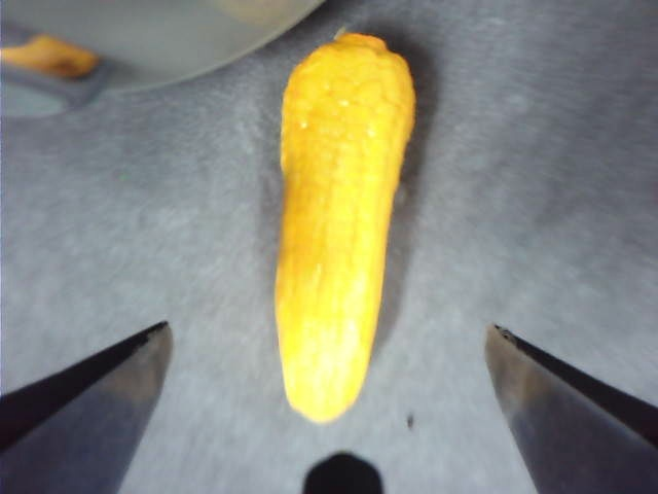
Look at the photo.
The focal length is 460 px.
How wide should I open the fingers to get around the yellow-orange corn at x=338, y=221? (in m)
It's about 0.04 metres across.

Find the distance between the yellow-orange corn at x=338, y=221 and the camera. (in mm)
Close to 146 millimetres.

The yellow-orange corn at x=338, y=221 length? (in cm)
Estimated 13 centimetres.

